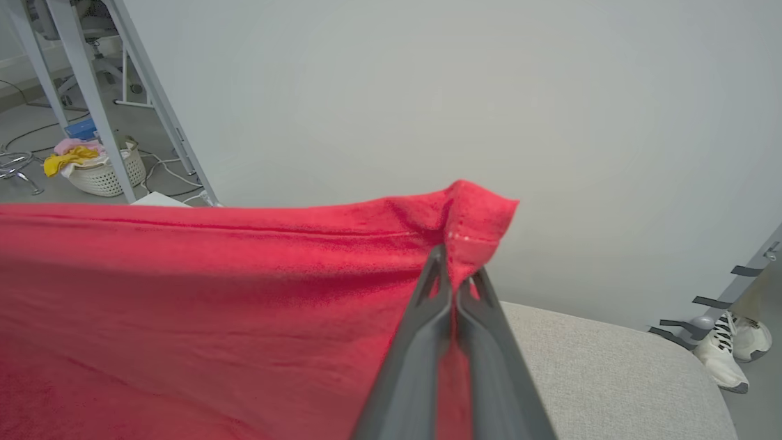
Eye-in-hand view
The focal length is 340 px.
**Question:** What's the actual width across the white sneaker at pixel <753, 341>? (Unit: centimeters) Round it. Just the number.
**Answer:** 9

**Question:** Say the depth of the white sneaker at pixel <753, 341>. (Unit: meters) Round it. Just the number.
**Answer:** 0.86

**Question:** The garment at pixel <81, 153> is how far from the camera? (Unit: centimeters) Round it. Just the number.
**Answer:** 120

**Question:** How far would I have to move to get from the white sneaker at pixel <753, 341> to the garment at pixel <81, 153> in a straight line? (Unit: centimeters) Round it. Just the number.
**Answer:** 224

